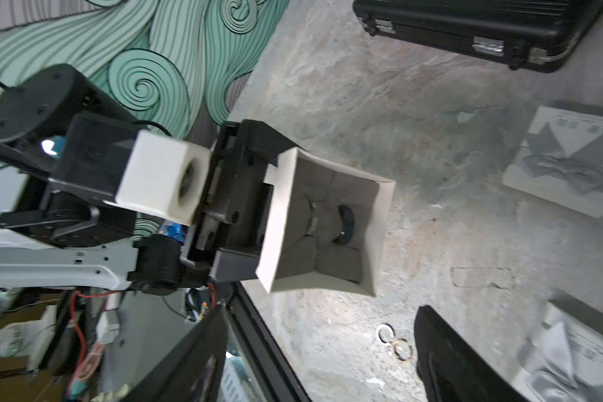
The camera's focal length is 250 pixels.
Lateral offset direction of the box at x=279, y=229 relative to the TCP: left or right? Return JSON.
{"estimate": "left"}
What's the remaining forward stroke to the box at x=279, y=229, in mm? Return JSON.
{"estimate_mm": 54}
